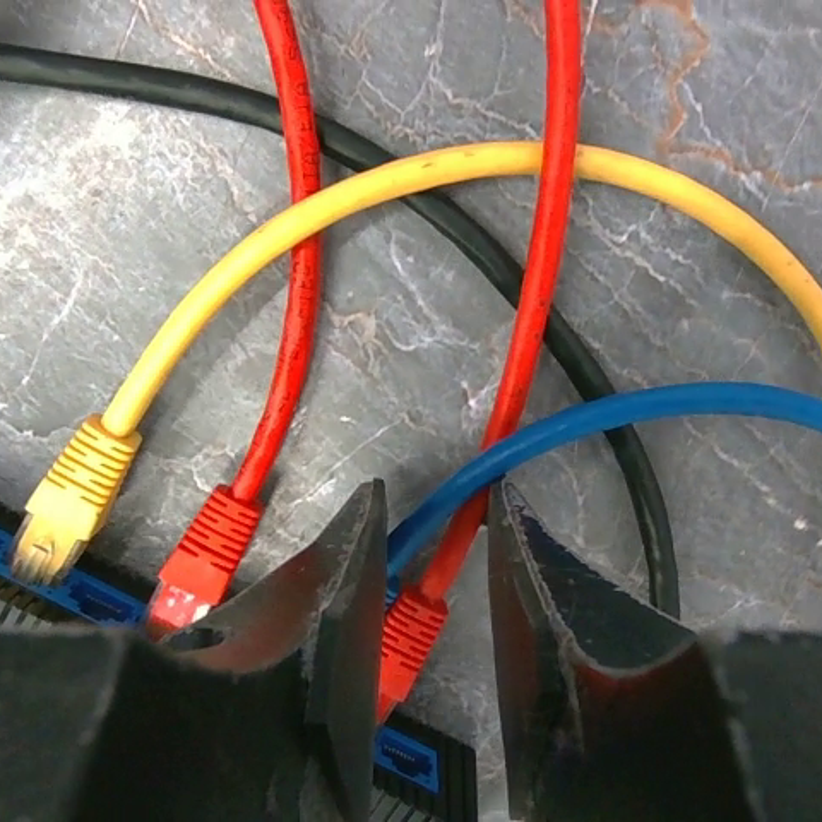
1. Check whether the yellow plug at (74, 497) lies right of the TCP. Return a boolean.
false
